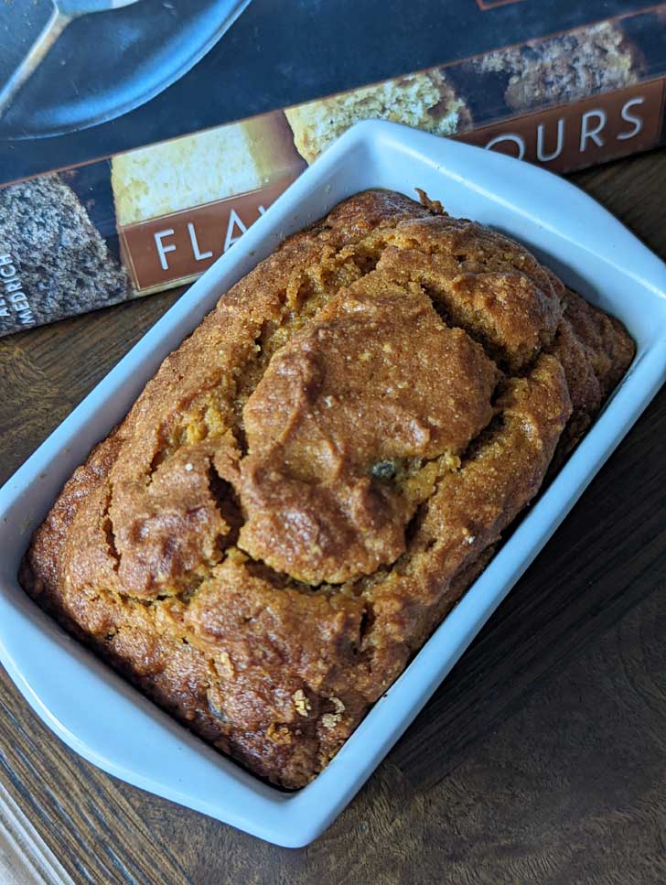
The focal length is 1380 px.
### The point at (x=299, y=741) vs the point at (x=100, y=100): is the first one nearer the camera? (Y/N)
Y

### In three-dimensional space, how far apart are the point at (x=100, y=100) and the browned crust near (x=318, y=475)?
0.15 m

### Would you say the browned crust lies more than 0.2 m from where the camera is? (Y/N)
Y

### Estimate the camera's range to the point at (x=197, y=223).
0.44 m

### what is distance of the point at (x=213, y=162) to the camera
0.43 m

